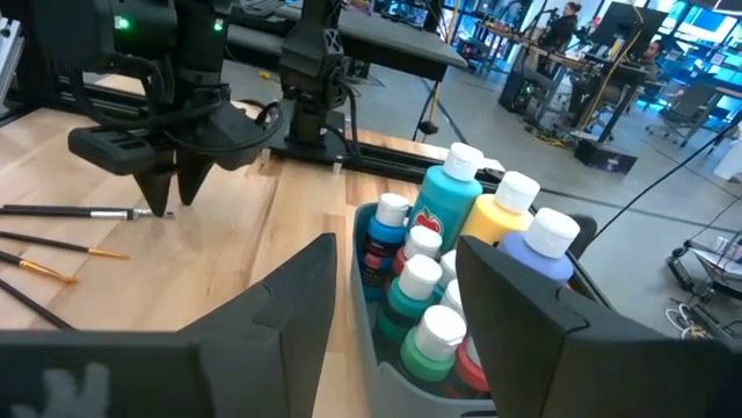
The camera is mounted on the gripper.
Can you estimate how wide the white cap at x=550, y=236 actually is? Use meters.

approximately 0.026 meters

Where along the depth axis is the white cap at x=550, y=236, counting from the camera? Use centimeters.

approximately 23.7 centimeters

